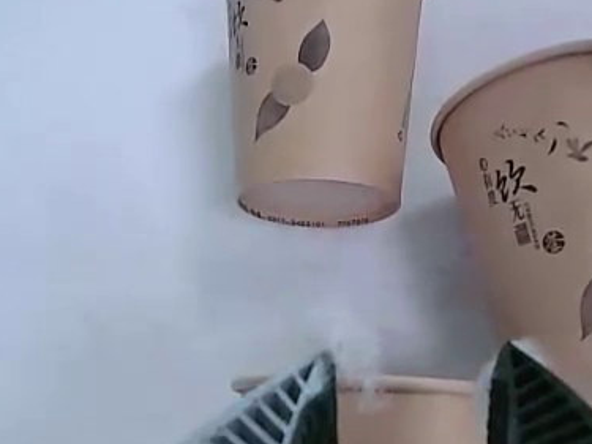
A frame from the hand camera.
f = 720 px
deeper of the surface at [191, 124] and the surface at [234, 435]	The surface at [191, 124]
the surface at [374, 158] camera distance	8.2 inches
direct distance the surface at [374, 158]–the surface at [27, 84]	6.6 inches
Distance (the surface at [98, 225], the surface at [38, 321])	1.6 inches
dist the surface at [48, 49] to the surface at [191, 124]	2.9 inches
the surface at [38, 321] distance from lens	10.8 inches
viewer distance to the surface at [27, 84]	12.0 inches
the surface at [98, 225] z-depth	11.0 inches
